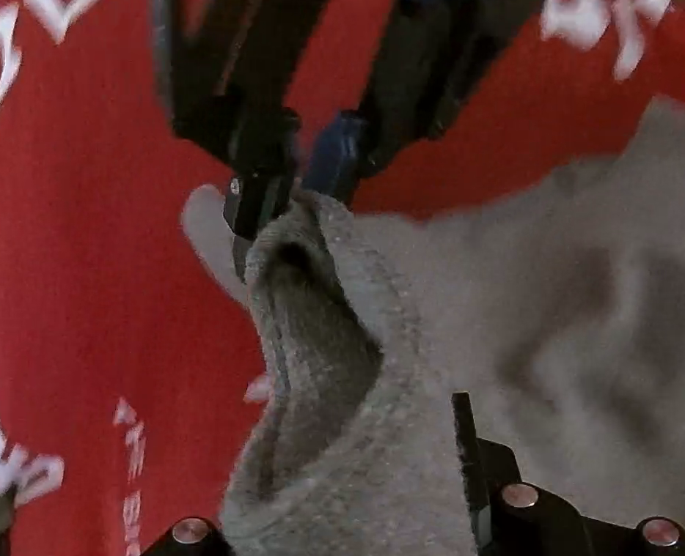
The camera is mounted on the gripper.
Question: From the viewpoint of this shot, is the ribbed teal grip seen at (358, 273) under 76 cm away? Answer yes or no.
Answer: Can't see any ribbed teal grip.

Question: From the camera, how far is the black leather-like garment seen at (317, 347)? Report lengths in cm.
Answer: Not found.

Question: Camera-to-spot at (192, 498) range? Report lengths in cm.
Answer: 31.6

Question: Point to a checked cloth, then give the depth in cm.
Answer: No checked cloth in this image.

